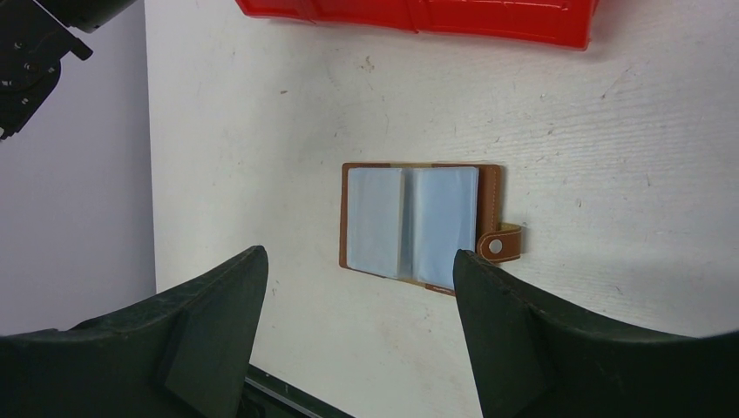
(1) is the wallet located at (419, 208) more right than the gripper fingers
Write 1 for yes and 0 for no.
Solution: 1
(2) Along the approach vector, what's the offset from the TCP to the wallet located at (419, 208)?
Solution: 12.3 cm
